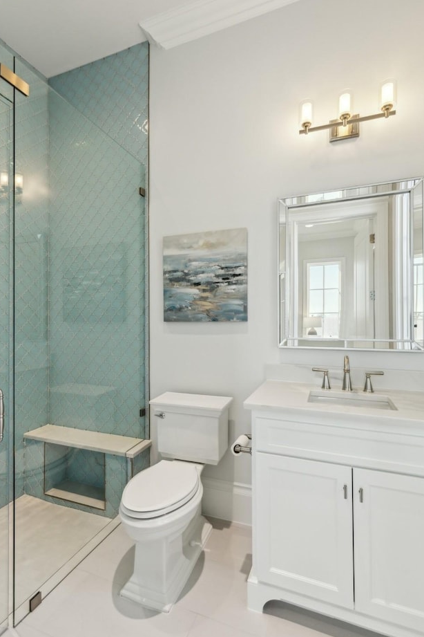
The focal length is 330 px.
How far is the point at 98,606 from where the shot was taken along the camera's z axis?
1.40 metres

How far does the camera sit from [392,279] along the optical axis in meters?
1.66

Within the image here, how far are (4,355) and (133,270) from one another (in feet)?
3.20

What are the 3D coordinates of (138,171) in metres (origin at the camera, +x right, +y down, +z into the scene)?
(-0.50, -1.00, 2.20)

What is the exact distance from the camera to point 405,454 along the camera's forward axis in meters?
1.19

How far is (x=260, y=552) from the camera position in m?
1.39

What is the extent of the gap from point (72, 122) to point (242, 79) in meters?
1.09

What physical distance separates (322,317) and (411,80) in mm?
1265

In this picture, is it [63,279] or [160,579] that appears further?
[63,279]

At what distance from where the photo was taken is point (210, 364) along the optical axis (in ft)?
6.75

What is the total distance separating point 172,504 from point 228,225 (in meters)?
1.51

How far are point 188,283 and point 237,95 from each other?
1.19 meters

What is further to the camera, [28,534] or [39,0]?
[39,0]

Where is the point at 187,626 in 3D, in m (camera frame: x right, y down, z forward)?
(-0.10, 1.23, 1.31)

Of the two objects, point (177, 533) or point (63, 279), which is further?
point (63, 279)

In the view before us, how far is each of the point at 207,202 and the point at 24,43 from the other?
1.74 meters

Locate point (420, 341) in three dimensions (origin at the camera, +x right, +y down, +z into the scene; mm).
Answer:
(1021, 111, 1603)

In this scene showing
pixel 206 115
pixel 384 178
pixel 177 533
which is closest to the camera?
pixel 177 533

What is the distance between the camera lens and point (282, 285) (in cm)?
187

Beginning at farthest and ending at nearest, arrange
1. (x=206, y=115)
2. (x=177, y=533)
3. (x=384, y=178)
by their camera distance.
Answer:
(x=206, y=115) → (x=384, y=178) → (x=177, y=533)

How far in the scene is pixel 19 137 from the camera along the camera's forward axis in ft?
5.07

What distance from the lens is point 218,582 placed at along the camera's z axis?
5.04 feet

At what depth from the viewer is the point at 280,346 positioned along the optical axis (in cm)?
187
